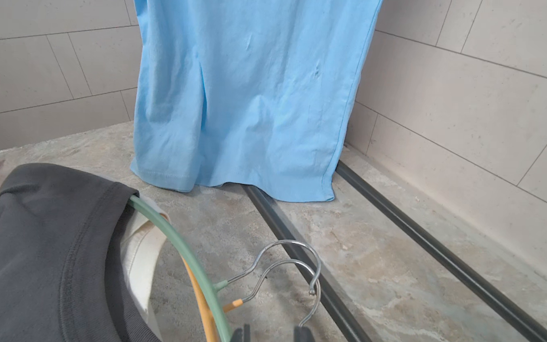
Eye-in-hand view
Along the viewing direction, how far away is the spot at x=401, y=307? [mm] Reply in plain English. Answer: In this image, the depth of the spot at x=401, y=307 is roughly 313 mm.
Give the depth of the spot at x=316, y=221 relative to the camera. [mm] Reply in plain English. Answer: The spot at x=316, y=221 is at a depth of 414 mm.
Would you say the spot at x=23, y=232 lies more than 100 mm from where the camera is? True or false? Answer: true
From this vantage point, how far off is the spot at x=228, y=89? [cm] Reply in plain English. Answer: In camera coordinates, the spot at x=228, y=89 has a depth of 44 cm.
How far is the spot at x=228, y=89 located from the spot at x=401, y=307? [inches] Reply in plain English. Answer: Going straight from the spot at x=228, y=89 to the spot at x=401, y=307 covers 15 in.
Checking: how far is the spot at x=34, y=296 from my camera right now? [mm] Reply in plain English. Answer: From the viewpoint of this photo, the spot at x=34, y=296 is 176 mm away.
